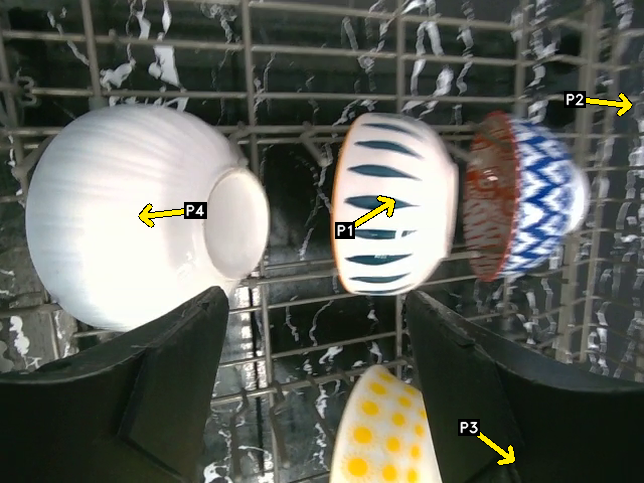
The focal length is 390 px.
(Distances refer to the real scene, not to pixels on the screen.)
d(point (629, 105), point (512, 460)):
47.1 centimetres
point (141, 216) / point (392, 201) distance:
11.4 centimetres
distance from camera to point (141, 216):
16.1 centimetres
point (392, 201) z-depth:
19.2 centimetres
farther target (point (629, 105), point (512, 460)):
point (629, 105)
